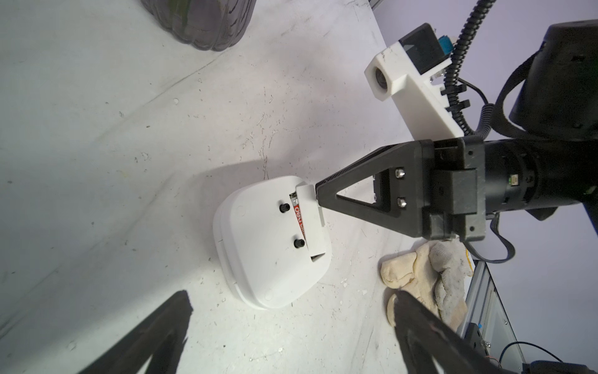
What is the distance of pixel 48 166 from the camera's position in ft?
0.41

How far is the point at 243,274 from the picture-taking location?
142 mm

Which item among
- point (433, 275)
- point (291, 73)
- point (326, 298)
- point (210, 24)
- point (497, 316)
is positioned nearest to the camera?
point (210, 24)

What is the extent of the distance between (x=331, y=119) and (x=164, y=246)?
0.26 metres

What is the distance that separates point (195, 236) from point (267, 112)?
145 millimetres

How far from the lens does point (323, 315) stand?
0.709 feet

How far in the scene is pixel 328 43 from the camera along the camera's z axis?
1.193 ft

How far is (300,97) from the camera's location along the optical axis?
11.09 inches

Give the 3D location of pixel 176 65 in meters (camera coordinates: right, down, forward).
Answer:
(-0.106, -0.100, 0.189)

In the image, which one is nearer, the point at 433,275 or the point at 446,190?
the point at 446,190

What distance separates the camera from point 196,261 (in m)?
0.16

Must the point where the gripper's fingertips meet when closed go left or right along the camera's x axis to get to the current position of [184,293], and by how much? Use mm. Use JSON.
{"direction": "left", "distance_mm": 45}

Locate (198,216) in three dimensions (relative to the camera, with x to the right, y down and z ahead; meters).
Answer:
(-0.077, 0.024, 0.169)

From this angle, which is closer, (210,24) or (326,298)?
(210,24)

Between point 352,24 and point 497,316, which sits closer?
point 352,24

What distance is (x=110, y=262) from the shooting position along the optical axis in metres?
0.13

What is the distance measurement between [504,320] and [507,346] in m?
0.06

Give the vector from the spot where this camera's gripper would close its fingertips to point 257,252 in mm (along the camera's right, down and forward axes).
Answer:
(-27, -5, 55)

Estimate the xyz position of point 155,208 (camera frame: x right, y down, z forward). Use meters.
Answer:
(-0.101, 0.017, 0.153)

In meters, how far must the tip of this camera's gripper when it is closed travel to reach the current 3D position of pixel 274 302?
0.06

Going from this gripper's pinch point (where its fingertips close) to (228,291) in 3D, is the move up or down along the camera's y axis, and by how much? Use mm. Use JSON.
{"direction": "down", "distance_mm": 30}

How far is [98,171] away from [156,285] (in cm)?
8.1

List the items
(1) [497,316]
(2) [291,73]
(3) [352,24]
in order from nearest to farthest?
(2) [291,73]
(3) [352,24]
(1) [497,316]

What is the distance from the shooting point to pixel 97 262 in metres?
0.13

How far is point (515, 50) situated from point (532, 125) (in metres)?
0.47

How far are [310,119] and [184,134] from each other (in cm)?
16.0

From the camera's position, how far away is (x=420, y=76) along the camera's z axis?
0.15 meters
